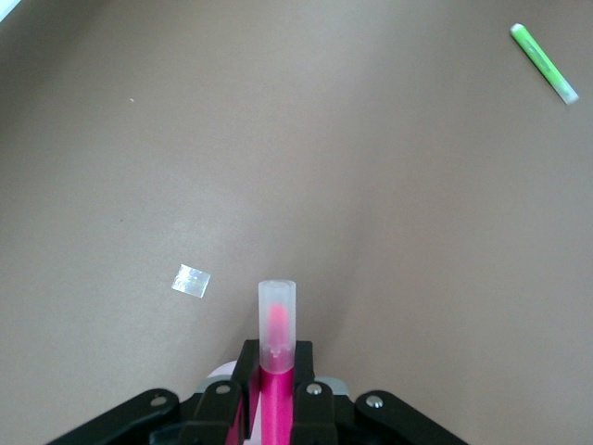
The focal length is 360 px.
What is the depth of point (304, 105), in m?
0.404
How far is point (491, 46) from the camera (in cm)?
48.5
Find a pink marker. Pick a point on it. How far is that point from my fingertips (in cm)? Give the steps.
Where the fingertips would meet: at (276, 362), depth ≈ 16.4 cm
Pink marker: at (276, 292), depth ≈ 14.4 cm
Ahead = object depth - fingertip depth = 14.4 - 16.4 = -2.0 cm
Right of the fingertips ≈ 0.1 cm
Down from the fingertips ≈ -3.6 cm
Distance = √(ahead² + right² + down²) = √((-2.0)² + 0.1² + (-3.6)²) = 4.1 cm
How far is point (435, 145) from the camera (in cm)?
43.3
